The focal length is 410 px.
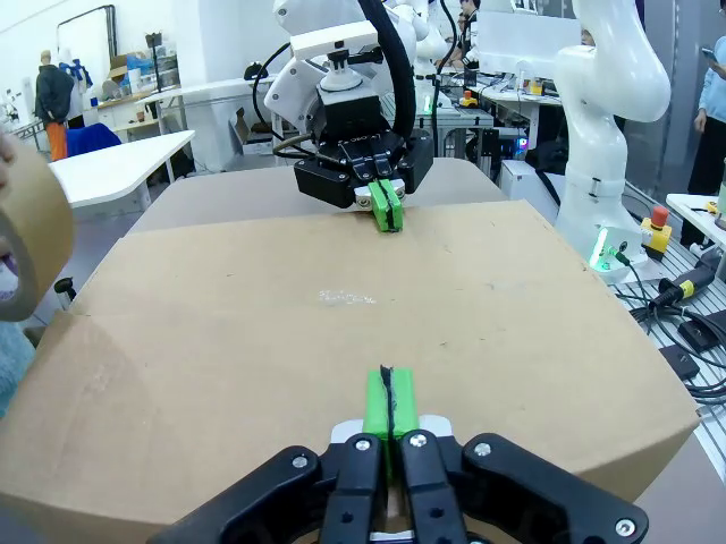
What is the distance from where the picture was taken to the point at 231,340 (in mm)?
202

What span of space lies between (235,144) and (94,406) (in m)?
4.140

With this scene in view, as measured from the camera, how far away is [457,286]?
234 mm

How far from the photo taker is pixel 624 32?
1.404 ft

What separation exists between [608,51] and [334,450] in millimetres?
639

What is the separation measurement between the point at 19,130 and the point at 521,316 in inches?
220.21

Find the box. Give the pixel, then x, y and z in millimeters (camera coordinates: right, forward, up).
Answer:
(342, 329), at (-9, 207, -26)

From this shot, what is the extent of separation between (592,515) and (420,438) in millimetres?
50

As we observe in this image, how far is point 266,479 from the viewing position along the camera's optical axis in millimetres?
86

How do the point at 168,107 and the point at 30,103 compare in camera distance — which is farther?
the point at 30,103

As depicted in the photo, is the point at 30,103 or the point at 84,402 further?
the point at 30,103

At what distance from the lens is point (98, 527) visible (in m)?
0.117

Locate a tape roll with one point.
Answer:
[28,243]

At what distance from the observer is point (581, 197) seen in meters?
0.625

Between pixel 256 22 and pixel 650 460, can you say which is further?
pixel 256 22

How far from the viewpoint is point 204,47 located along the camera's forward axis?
2.973 m

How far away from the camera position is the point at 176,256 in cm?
28.3

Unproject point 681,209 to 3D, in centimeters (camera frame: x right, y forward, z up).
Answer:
(77.5, 76.8, 16.5)

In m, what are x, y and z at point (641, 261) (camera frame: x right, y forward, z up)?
(0.549, 0.672, 0.031)
